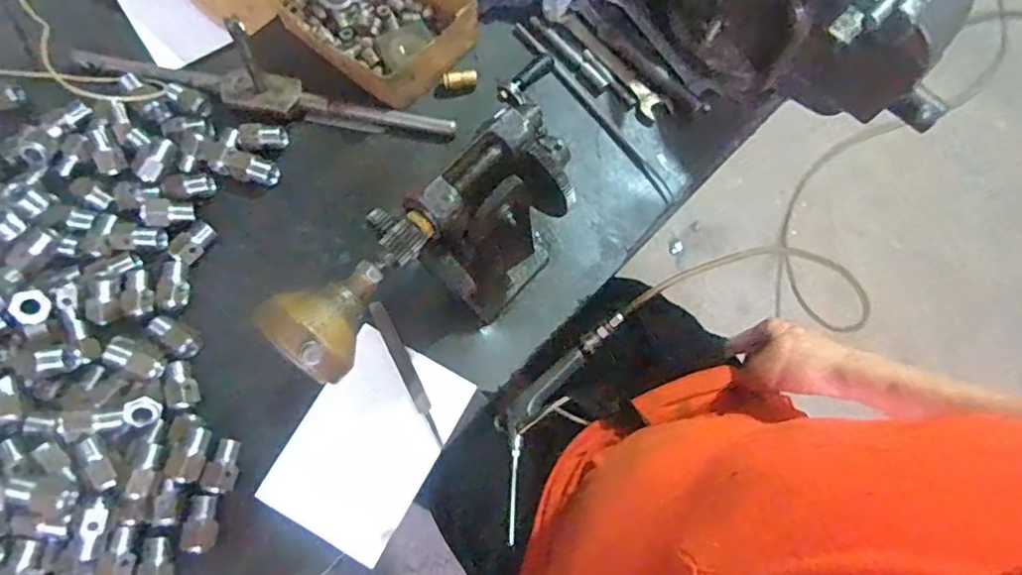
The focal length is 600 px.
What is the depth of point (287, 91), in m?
0.517
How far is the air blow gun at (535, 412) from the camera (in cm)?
62.9
